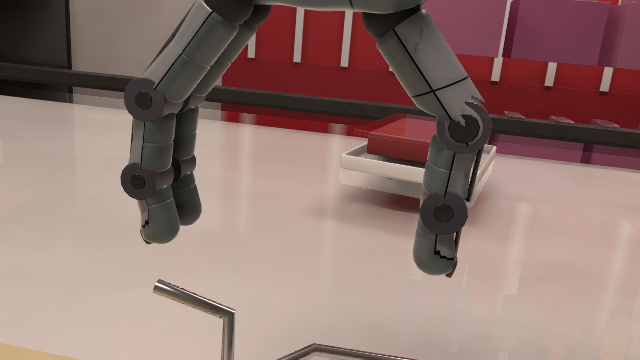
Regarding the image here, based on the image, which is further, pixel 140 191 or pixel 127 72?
pixel 127 72

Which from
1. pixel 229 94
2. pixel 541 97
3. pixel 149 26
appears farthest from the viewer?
pixel 149 26

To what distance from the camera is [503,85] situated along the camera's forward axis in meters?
2.758

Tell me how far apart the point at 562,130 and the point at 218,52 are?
1.253m

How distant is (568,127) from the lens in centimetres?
128.5

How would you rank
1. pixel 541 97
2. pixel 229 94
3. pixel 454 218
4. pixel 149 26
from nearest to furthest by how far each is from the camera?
pixel 454 218 < pixel 229 94 < pixel 541 97 < pixel 149 26

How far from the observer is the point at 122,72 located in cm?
321.5

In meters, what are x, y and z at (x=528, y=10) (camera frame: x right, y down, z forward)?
(0.751, -0.611, 1.929)

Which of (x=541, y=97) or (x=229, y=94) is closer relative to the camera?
(x=229, y=94)

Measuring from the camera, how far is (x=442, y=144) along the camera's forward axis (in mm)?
199

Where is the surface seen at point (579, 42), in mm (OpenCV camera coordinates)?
(931, -494, 1922)

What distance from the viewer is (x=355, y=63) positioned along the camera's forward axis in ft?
9.458

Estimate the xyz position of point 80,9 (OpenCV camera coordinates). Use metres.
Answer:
(-1.418, -1.009, 3.170)

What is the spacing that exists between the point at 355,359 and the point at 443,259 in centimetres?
13.9

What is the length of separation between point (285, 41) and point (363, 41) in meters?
0.428

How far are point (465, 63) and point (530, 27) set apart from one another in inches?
32.80

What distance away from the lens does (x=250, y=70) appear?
3001 mm

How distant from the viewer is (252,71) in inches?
118.12

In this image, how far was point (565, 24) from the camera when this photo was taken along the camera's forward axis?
1.917 meters

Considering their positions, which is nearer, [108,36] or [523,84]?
[523,84]

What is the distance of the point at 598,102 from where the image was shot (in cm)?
268.9

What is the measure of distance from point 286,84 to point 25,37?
1.680 metres

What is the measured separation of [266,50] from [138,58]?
2.652 ft
